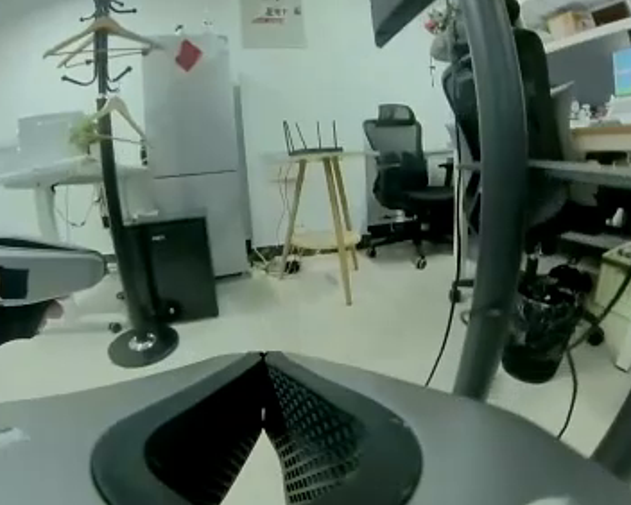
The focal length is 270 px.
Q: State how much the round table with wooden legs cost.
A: Can't tell from the photo.
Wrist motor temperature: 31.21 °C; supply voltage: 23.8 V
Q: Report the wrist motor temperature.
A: 31.21 °C
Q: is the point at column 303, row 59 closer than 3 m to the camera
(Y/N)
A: Y
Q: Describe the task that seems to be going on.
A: The gripper seems to be moving through an office without holding anything, so the exact task isn't clear.
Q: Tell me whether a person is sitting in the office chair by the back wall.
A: No, that chair is empty.
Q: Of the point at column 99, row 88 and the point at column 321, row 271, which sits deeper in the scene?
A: the point at column 321, row 271
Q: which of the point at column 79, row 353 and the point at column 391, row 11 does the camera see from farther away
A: the point at column 79, row 353
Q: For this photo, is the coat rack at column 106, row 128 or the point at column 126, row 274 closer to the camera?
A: the coat rack at column 106, row 128
